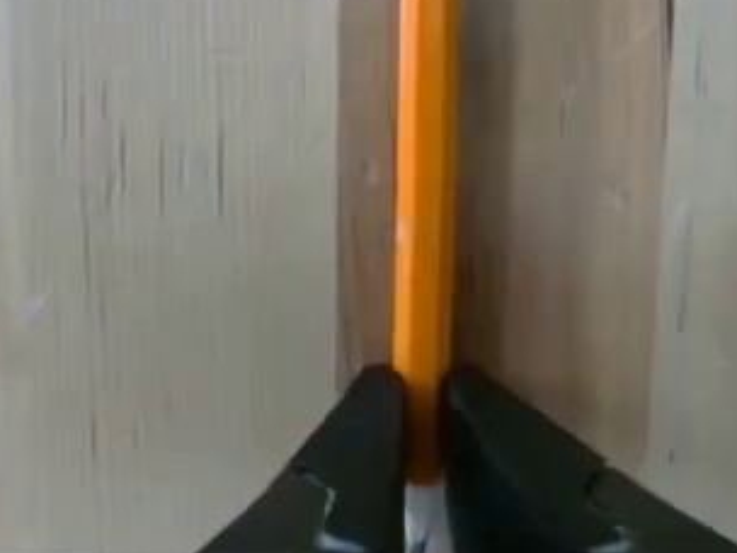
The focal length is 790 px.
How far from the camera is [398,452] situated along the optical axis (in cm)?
7.8

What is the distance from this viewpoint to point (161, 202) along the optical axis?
0.09 meters

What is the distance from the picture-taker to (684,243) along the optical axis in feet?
0.30

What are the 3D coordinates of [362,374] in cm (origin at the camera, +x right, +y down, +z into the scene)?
(-0.1, 1.2, 9.6)

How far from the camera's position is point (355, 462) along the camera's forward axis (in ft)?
0.24

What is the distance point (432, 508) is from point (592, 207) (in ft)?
0.14

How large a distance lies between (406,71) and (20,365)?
5.7cm

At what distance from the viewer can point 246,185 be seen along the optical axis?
90mm

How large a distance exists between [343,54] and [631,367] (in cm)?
5.0

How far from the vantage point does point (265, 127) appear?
88 mm

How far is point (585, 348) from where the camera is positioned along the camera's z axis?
93 mm

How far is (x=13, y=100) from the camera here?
8.8 centimetres

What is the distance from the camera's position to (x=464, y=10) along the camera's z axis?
86 mm

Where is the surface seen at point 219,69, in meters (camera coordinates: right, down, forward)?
(-0.017, -0.023, 0.087)

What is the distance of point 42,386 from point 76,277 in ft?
0.05

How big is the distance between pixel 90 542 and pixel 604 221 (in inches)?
2.91

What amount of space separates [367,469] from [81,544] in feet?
0.15

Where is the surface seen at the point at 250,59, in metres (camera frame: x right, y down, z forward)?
(-0.013, -0.024, 0.087)
